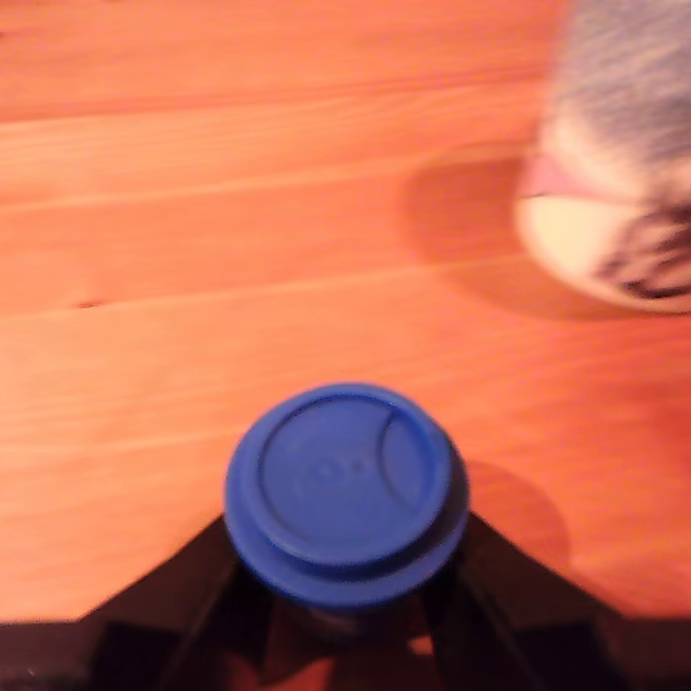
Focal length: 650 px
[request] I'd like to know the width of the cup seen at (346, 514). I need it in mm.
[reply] 34 millimeters or so.
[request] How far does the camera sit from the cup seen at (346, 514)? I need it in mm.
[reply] The depth is 91 millimeters.
